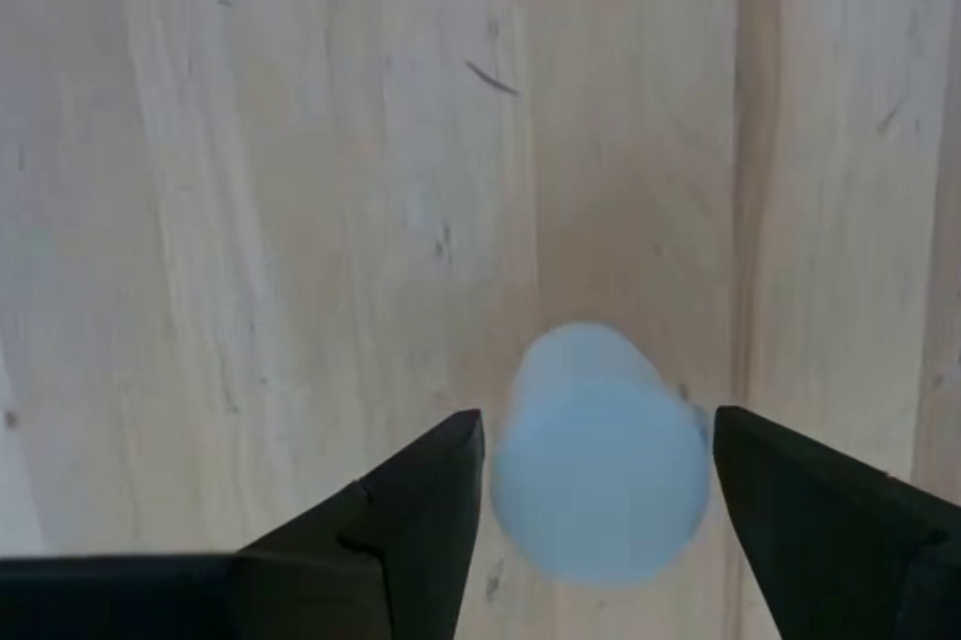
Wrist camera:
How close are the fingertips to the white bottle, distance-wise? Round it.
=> About 3 centimeters
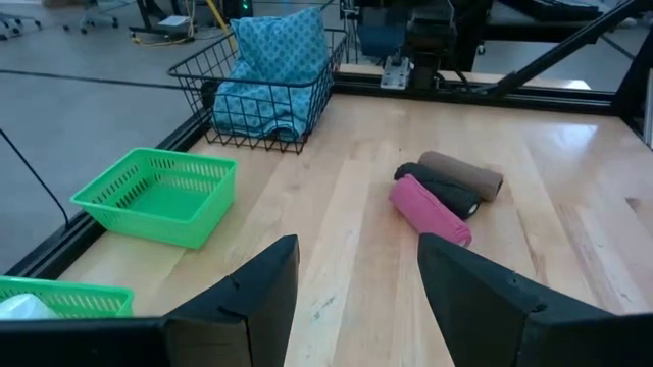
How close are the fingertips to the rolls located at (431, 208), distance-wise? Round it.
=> About 27 centimeters
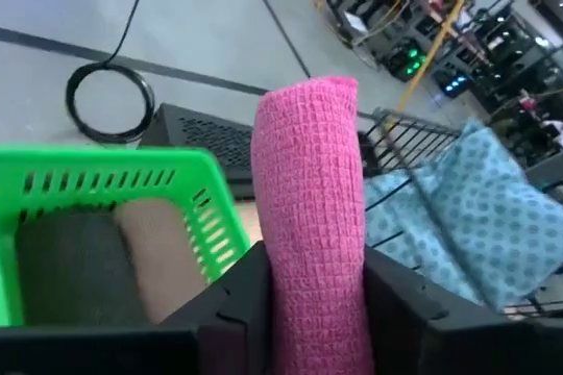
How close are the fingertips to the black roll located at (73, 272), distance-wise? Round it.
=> About 11 centimeters
